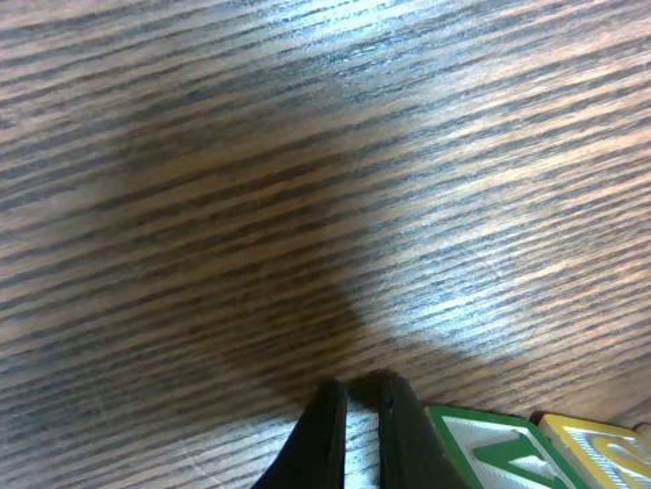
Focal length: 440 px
Input: Compute the depth of the point at <242, 25> in camera coordinates.
Output: The point at <242, 25> sits about 7.5 cm away.
Input: Let me know the depth of the point at <61, 129>.
Output: I'd say 7.7 cm.
Input: What's the depth of the point at <231, 167> in this frame?
Output: I'd estimate 8.1 cm.
